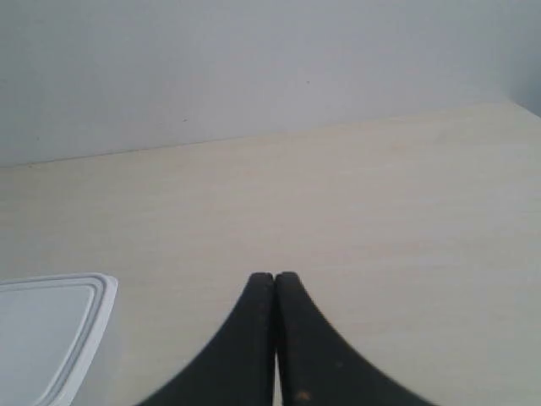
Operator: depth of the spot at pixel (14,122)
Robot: 685 millimetres
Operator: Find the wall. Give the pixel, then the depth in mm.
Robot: (253,68), 647 millimetres
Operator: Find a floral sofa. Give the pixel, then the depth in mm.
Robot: I can't see the floral sofa here.
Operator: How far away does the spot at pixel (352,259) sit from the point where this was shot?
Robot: 414 millimetres
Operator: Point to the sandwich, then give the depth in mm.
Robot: This image doesn't seem to have a sandwich in it.
